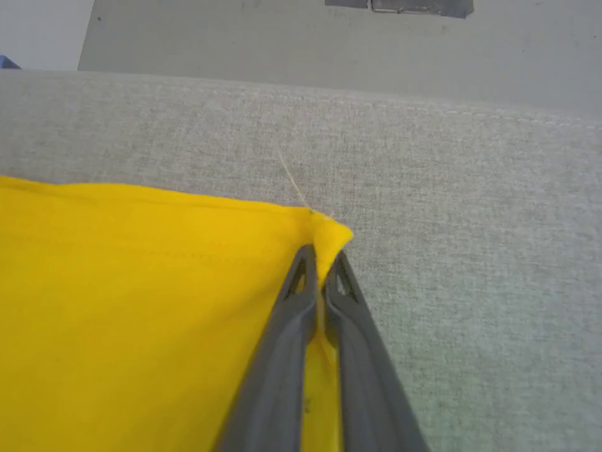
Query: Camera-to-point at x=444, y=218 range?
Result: Close to 12.2 cm.
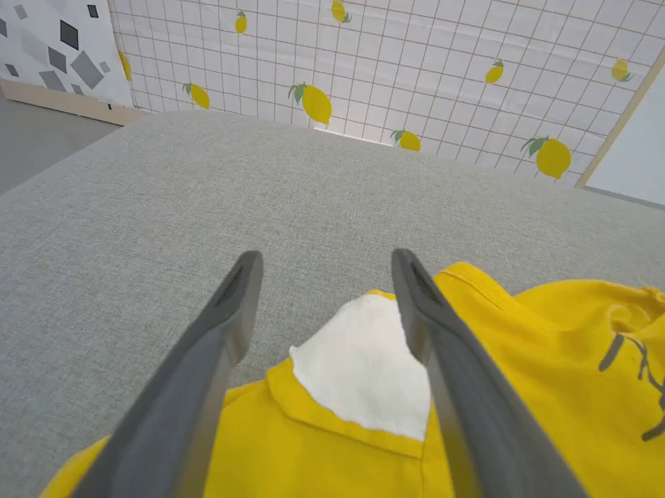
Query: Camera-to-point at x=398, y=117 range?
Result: Close to 84.5 cm.
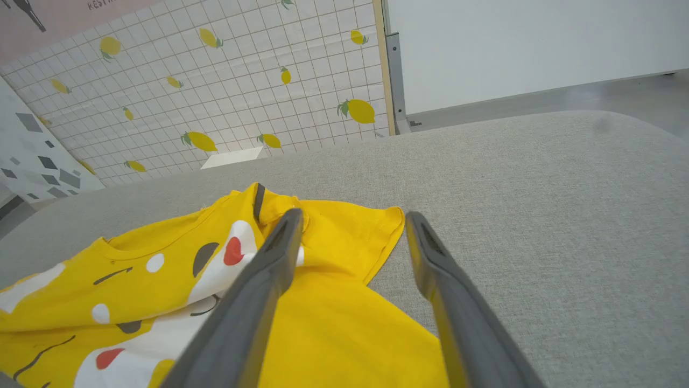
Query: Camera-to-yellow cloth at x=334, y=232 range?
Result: Close to 24.2 cm.
